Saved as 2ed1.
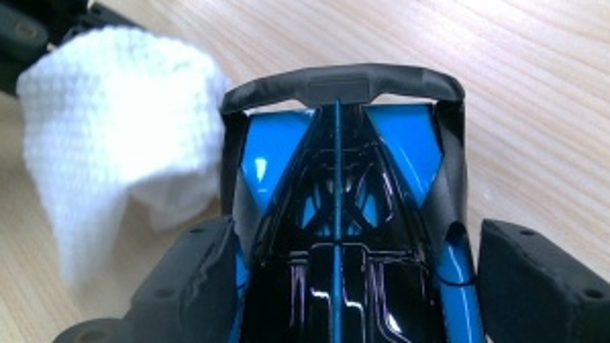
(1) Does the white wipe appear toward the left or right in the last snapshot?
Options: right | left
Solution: left
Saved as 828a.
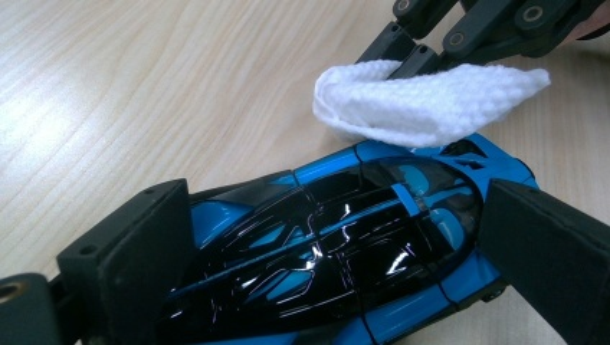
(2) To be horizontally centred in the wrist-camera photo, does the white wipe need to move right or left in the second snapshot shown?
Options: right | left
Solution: left
